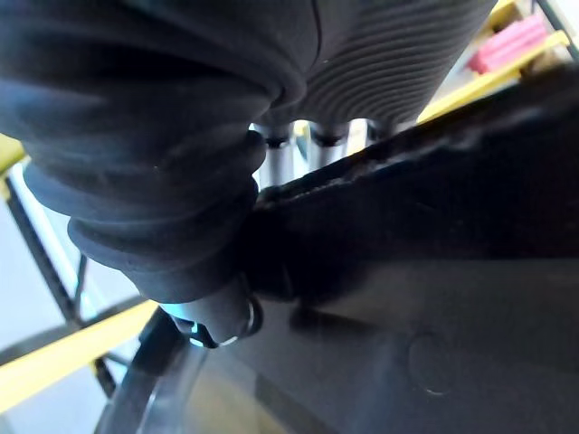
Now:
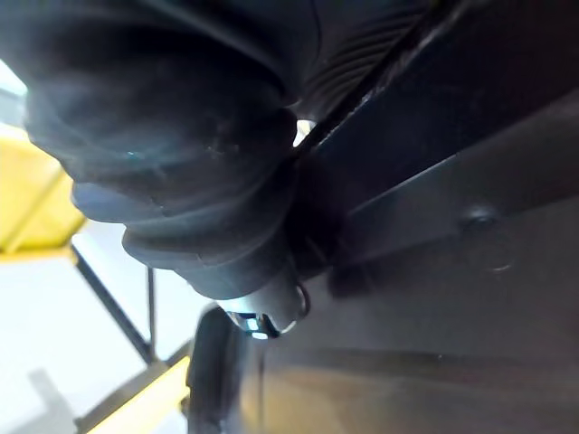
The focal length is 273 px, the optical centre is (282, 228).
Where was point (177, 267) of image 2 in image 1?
on the gripper
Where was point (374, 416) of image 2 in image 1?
out of view
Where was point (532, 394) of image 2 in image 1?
out of view
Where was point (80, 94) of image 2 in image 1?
on the gripper
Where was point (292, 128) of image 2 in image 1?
on the gripper
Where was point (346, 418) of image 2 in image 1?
out of view
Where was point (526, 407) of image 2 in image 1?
out of view
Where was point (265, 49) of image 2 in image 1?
on the gripper
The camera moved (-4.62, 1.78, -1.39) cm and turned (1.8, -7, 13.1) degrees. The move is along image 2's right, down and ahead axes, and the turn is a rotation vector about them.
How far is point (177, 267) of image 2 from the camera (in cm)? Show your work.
Match in image 1: it moves with the camera, so can't triangulate
Depth ≈ 6.8 cm
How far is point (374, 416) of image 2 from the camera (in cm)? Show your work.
Match in image 1: out of view, so can't triangulate
Depth ≈ 9.5 cm
